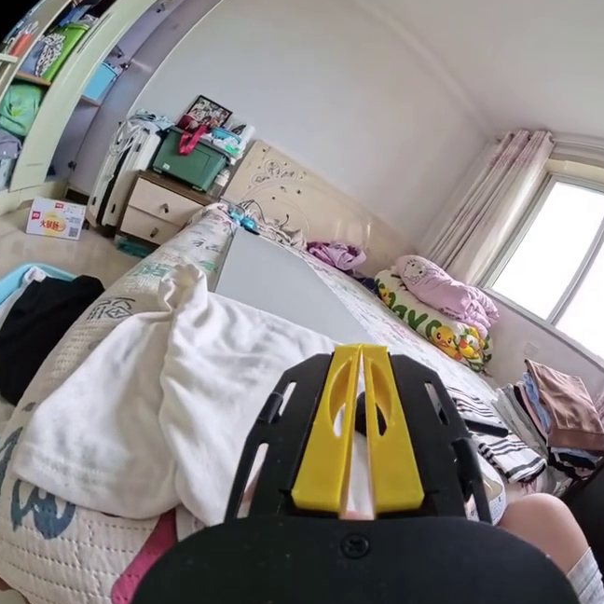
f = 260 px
Please report the distance between the lens and the spot at pixel 196,153. Roughly is fine.
~1.8 metres
From where the camera stands, is the spot at pixel 270,201 or the spot at pixel 304,435 closer?
the spot at pixel 304,435
Which lies at a shorter distance from the camera: the spot at pixel 232,394 or the spot at pixel 297,194?
the spot at pixel 232,394
Let me know whether the spot at pixel 354,179 is farther from the camera than 1 metre. Reply YES or NO.
YES
